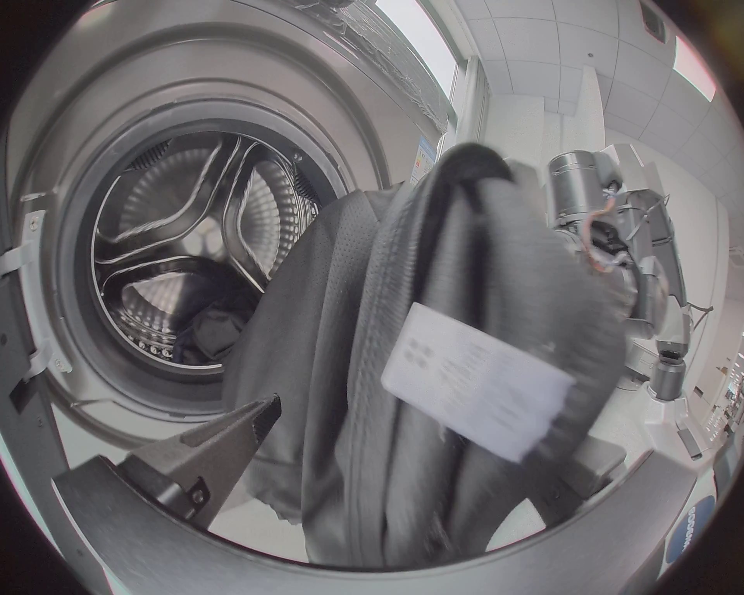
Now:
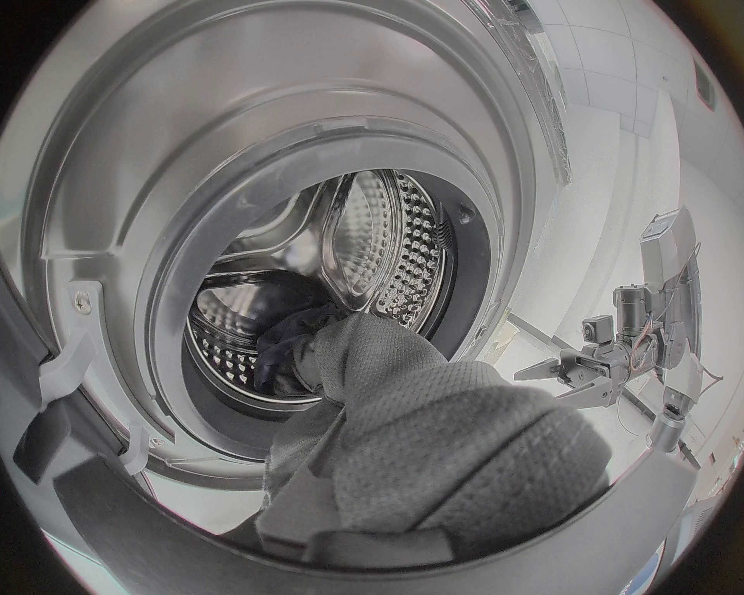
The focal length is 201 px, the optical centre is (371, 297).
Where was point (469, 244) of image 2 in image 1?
[317, 184]
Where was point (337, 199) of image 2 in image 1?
[238, 187]
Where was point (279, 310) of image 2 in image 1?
[196, 304]
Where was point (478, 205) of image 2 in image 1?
[289, 137]
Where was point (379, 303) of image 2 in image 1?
hidden
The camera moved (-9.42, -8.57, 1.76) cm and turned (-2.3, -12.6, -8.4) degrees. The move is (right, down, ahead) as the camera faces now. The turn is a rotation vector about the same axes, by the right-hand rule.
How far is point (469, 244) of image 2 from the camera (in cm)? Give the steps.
Same point in image 1: (317, 184)
Lens distortion: too large to triangulate
Estimated depth ≈ 18.6 cm
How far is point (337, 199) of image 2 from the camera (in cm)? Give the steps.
Same point in image 1: (238, 187)
Lens distortion: too large to triangulate
Estimated depth ≈ 34.9 cm
